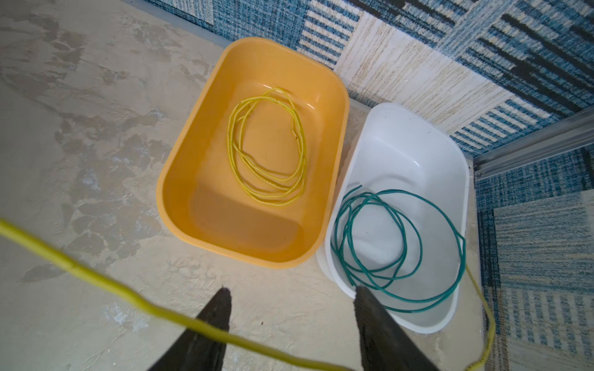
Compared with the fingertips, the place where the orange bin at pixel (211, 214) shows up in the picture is higher.
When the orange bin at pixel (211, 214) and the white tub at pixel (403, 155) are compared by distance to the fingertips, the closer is the orange bin.
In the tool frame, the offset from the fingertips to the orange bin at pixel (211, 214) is 3.8 inches to the left, 2.2 inches down and 5.8 inches forward.
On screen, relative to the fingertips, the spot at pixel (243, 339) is lower.
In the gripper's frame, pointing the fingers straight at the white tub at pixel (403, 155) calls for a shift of 7.2 inches to the right and 1.1 inches down.
